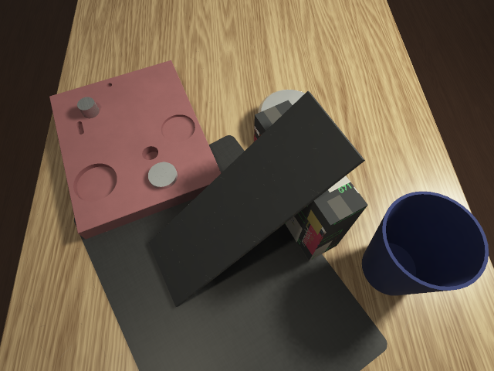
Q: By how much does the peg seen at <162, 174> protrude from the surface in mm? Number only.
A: 6
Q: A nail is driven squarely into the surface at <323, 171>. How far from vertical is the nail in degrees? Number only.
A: 38
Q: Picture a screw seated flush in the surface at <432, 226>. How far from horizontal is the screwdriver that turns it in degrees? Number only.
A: 7
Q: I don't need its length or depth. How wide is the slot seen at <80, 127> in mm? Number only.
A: 7
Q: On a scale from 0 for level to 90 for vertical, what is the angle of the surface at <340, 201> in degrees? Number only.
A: 0
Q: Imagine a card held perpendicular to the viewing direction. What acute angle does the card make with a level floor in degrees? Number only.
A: 27
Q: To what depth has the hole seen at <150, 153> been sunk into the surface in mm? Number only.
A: 13
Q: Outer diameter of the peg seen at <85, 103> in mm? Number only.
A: 22
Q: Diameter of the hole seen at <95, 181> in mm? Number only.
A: 53
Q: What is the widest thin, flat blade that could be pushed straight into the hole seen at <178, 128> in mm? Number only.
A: 45
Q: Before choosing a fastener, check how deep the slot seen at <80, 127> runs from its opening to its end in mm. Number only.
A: 5
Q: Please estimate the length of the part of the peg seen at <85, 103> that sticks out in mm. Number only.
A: 17
